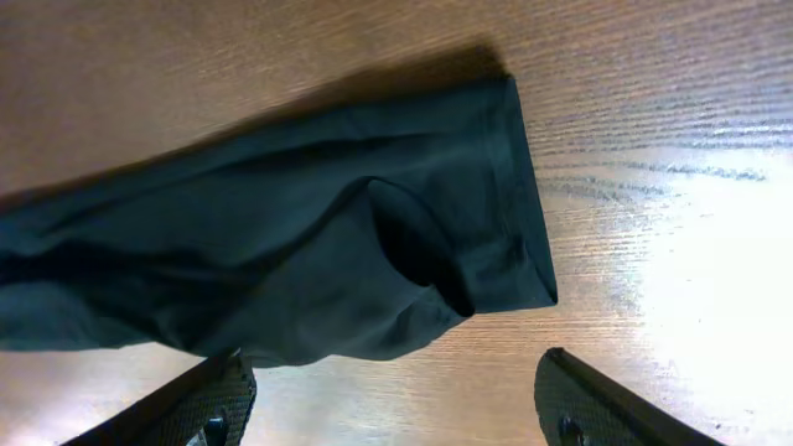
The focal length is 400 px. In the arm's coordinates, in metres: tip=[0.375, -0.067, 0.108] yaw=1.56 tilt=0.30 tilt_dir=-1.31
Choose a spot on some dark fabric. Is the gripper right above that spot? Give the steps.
Dark fabric: at (315, 240)
Where the gripper would land: (462, 184)
Gap right in the picture ≈ -0.079 m
Gap up in the picture ≈ -0.044 m
Picture right, in the arm's axes = (cos(yaw), sin(yaw)) = (cos(1.56), sin(1.56)) = (0.011, 1.000)
Picture up, in the arm's axes = (-sin(yaw), cos(yaw)) = (-1.000, 0.011)
Move = gap right × picture right + gap up × picture up = -0.079 × (0.011, 1.000) + (-0.044) × (-1.000, 0.011) = (0.043, -0.079) m
Target = tip + move = (0.375, -0.067) + (0.043, -0.079) = (0.418, -0.146) m
Distance to move = √(0.043² + (-0.079)²) = 0.090 m
Lined up (within 0.02 m)? 0.090 ≥ 0.02, so no
